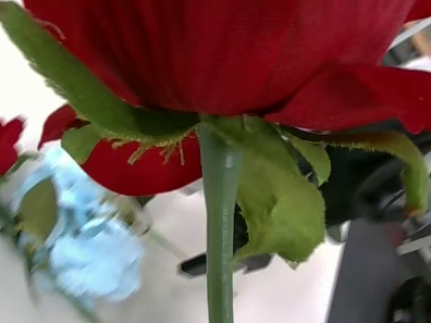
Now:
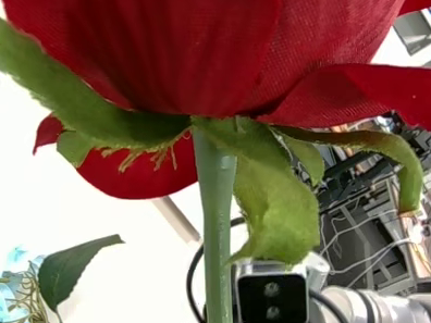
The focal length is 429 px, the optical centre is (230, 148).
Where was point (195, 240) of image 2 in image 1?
hidden
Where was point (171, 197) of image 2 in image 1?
hidden
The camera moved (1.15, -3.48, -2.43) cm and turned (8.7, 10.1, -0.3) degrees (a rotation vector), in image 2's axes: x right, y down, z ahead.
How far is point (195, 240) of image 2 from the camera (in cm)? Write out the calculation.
Same point in image 1: hidden, so can't triangulate
Depth by eye ≈ 75.8 cm
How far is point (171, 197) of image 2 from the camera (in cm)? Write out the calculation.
Same point in image 1: hidden, so can't triangulate
Depth by eye ≈ 73.3 cm
